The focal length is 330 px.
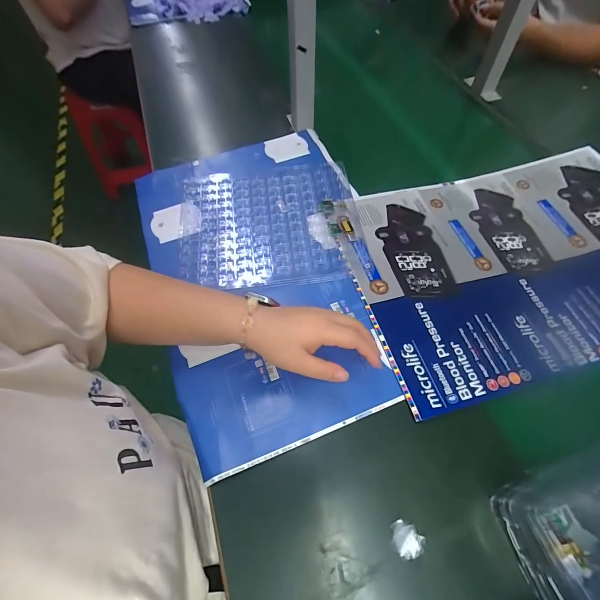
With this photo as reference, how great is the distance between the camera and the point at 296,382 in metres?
0.414

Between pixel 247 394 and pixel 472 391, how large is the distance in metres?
0.276

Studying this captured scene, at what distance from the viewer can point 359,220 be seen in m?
0.550

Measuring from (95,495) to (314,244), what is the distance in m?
0.408

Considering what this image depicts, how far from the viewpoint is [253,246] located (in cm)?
52.0

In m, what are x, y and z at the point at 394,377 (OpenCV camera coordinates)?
(0.118, 0.096, 0.409)

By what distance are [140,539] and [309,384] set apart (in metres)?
0.230

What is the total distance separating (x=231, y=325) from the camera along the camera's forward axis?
34.2 cm

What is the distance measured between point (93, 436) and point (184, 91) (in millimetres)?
1252

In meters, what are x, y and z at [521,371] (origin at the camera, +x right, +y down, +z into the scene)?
(0.286, 0.092, 0.423)

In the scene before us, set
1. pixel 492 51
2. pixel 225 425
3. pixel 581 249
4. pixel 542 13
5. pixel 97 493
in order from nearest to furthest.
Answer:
1. pixel 97 493
2. pixel 225 425
3. pixel 581 249
4. pixel 492 51
5. pixel 542 13

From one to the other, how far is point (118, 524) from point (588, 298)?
0.639 m

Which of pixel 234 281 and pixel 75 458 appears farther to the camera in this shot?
pixel 234 281

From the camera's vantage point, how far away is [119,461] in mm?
236

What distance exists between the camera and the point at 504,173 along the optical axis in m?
0.630

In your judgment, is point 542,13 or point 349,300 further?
point 542,13

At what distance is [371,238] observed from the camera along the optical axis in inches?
20.99

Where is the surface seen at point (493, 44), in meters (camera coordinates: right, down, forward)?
(0.397, -0.526, 0.674)

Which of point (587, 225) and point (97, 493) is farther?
point (587, 225)

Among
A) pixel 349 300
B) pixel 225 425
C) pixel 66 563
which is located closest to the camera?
pixel 66 563

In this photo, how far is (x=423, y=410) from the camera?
386mm

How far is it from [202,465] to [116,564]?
0.531ft

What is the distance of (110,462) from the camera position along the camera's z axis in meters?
0.229
